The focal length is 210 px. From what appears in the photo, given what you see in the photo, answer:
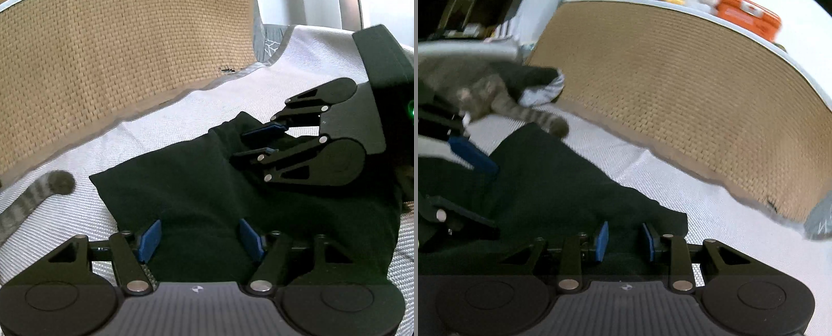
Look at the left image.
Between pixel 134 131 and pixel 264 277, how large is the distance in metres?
0.36

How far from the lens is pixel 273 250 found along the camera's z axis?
8.4 centimetres

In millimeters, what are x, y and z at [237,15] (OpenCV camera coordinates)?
(103, -497, 543)

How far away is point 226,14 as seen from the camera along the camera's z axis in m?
0.52

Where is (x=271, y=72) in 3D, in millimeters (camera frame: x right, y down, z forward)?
(185, -274, 535)

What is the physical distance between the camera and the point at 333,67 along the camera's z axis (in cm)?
46.9

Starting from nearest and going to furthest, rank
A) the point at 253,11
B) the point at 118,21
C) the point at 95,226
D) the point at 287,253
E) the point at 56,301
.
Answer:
the point at 56,301, the point at 287,253, the point at 95,226, the point at 118,21, the point at 253,11

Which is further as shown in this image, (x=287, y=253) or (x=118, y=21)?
(x=118, y=21)

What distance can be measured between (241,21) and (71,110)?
57.7cm

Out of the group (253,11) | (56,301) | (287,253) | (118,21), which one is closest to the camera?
(56,301)

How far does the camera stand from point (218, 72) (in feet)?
1.79

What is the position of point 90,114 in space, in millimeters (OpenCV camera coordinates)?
(-266, -125, 417)

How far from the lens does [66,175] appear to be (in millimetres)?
265

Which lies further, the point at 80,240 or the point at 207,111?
the point at 207,111

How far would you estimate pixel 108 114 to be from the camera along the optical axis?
435 millimetres

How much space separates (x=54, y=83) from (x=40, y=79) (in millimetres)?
42

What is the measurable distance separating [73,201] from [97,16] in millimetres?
439

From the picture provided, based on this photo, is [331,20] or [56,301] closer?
[56,301]

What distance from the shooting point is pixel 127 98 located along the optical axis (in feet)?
1.47

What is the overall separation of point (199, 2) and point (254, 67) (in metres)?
0.26

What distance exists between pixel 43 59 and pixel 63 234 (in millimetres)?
417

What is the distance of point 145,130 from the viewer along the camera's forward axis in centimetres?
36.9

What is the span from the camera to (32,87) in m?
0.33
